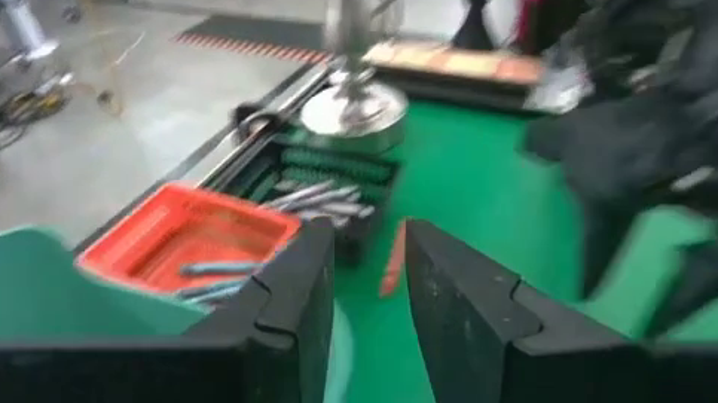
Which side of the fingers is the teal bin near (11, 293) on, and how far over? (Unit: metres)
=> Left 0.237 m.
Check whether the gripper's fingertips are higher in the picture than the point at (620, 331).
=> Yes.
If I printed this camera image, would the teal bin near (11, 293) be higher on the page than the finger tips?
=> No.
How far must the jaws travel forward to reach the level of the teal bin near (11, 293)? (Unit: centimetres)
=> ~18.9 cm.
